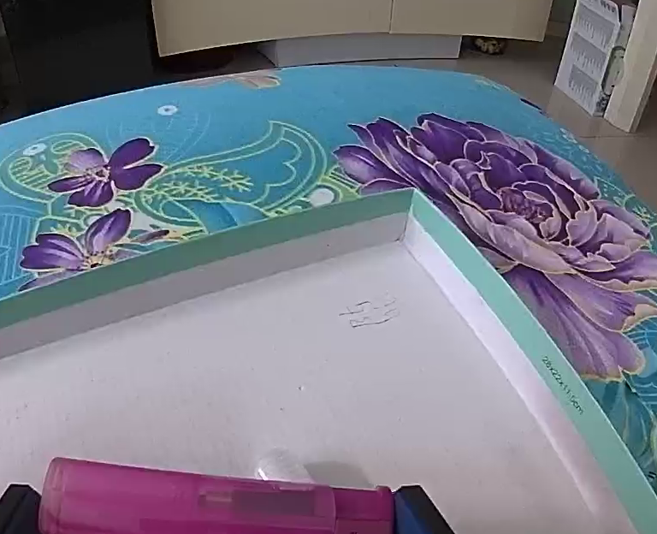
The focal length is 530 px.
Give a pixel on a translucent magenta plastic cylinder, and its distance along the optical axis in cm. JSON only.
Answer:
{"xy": [214, 513], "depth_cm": 9.9}

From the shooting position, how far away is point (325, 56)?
146.0 centimetres

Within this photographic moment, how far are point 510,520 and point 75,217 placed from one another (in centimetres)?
25.6

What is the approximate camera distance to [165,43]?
1180 millimetres

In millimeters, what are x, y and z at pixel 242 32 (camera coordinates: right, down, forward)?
(-190, -610, 1250)

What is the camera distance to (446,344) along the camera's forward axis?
0.733 ft

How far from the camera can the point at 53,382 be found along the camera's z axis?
0.188 metres

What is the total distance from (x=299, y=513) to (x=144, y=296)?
0.455 ft

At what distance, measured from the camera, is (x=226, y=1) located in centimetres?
117.0

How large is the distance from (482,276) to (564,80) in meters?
1.702

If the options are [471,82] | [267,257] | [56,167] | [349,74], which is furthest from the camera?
[471,82]

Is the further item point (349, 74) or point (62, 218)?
point (349, 74)

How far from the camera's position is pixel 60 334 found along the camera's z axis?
0.201m

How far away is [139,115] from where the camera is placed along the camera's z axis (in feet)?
1.084

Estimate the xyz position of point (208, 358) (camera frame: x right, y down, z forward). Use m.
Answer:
(-0.048, 0.037, 0.205)

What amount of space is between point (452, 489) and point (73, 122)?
323 mm

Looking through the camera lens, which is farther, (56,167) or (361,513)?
(56,167)

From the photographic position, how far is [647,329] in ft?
0.794
